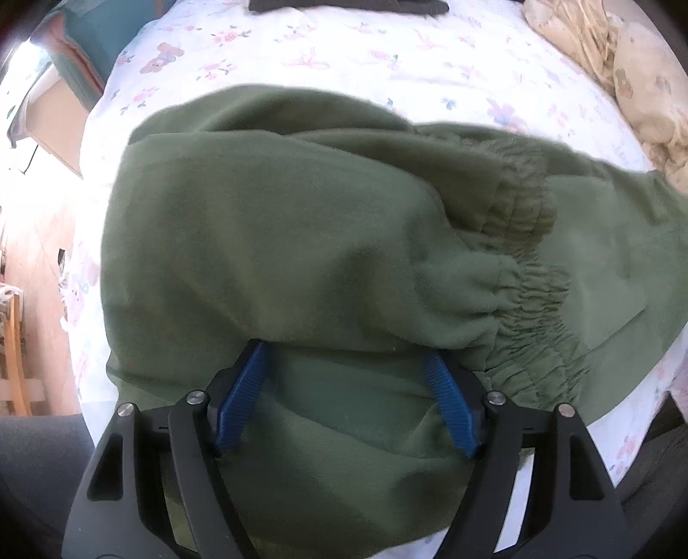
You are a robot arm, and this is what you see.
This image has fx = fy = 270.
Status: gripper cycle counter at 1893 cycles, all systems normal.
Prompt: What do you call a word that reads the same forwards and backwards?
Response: A word that reads the same both ways is called a palindrome.

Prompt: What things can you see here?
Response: A green garment, a white floral cloth, a bunched beige cloth, something dark at the top edge, and a black gripper with blue pads.

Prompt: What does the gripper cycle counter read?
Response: The gripper cycle counter reads 1893 cycles.

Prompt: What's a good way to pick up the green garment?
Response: Pinch a raised fold and lift slowly.

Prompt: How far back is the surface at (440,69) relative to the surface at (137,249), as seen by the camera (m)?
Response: 0.130 metres

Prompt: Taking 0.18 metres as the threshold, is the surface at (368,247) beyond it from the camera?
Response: Nope

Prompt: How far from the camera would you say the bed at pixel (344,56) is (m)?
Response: 0.207 metres

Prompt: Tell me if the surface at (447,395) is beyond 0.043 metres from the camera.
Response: Yep

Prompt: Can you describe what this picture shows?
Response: A gripper with two blue-padded fingers is over a green garment with gathered elastic parts, lying on a white floral cloth.

